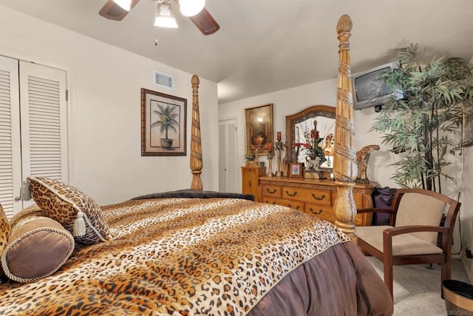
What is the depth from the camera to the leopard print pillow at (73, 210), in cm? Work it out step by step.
Edge pixels: (30, 176), (104, 241)
Real size across the line of sight: about 38.6 cm
Size in the image = sqrt((104 - 30)^2 + (241 - 176)^2) = 98 px
Focal length: about 220 px
Depth = focal length * real size / size in the image = 220 * 38.6 / 98 = 86.7 cm
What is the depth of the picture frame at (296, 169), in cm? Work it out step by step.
Edge pixels: (296, 162), (296, 177)
Real size across the line of sight: about 24.7 cm
Size in the image = 177 - 162 = 15 px
Depth = focal length * real size / size in the image = 220 * 24.7 / 15 = 362.3 cm
